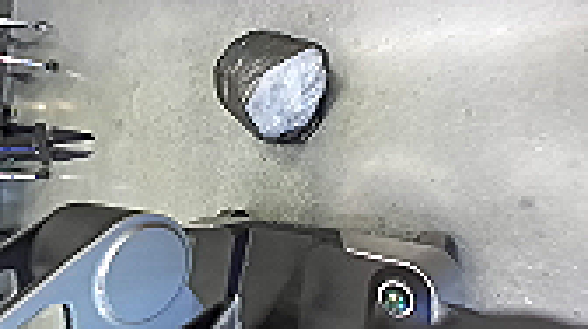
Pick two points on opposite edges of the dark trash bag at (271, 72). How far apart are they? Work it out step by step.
True size ≈ 27.5 cm
Edges: (271, 33), (271, 141)
Apparent size = 141 − 33 = 108 px
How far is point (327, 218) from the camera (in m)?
0.871
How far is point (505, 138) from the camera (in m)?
0.665
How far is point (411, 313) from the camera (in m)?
0.474
